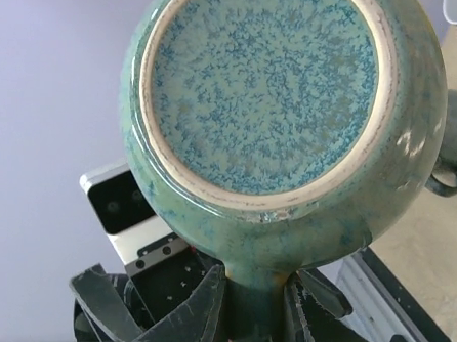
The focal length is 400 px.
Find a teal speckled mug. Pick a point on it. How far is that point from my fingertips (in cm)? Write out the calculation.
Where the fingertips would meet: pixel (257, 274), depth: about 14.9 cm
Teal speckled mug: pixel (284, 96), depth: about 10.8 cm
Ahead = object depth - fingertip depth = 10.8 - 14.9 = -4.1 cm
Right of the fingertips: about 0.8 cm
Down from the fingertips: about -5.3 cm
Straight-line distance = sqrt(ahead^2 + right^2 + down^2) = sqrt((-4.1)^2 + 0.8^2 + (-5.3)^2) = 6.7 cm
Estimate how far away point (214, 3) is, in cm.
10.9
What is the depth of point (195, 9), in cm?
11.0
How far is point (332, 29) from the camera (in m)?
0.10
